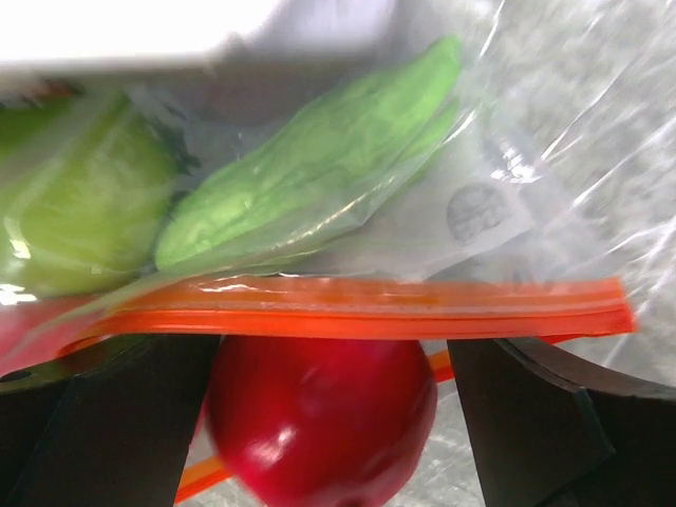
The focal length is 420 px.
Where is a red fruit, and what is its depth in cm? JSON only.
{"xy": [320, 421], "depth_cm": 10.8}
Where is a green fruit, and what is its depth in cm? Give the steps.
Location: (345, 139)
Edge pixels: (287, 124), (344, 206)
Apparent size = sqrt((344 - 287)**2 + (206 - 124)**2) = 100 px
Actual size ~ 4.0 cm
Depth = focal length * actual size / apparent size = 420 * 4.0 / 100 = 16.8 cm
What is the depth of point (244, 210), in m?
0.147
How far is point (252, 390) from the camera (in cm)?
11.2
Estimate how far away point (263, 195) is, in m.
0.151
